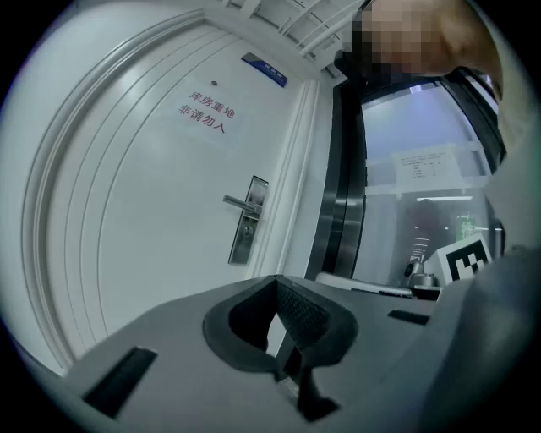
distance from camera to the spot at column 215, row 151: 388 mm
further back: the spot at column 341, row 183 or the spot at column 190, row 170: the spot at column 341, row 183
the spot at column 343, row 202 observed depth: 631 mm
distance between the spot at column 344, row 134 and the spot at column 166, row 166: 961 mm
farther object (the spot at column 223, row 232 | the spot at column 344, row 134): the spot at column 344, row 134
